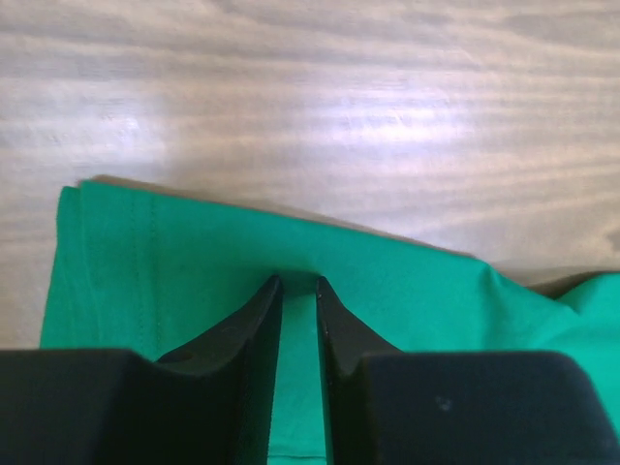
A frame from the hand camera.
**Can you tell if the surface at x=84, y=131 is closer to the camera than the surface at x=583, y=51?
A: Yes B: No**
A

**Tell me the distance from the viewpoint to the surface at x=27, y=319.
A: 13.3 cm B: 4.2 cm C: 9.1 cm D: 6.2 cm**
A

**Determine the additional camera distance of the surface at x=451, y=250 over the surface at x=452, y=61.
A: 4.5 cm B: 2.7 cm**
B

**The surface at x=416, y=313 — depth?
A: 8.6 cm B: 17.8 cm C: 4.2 cm**
B

**The surface at x=414, y=185 — depth?
A: 8.7 cm B: 15.9 cm**
B

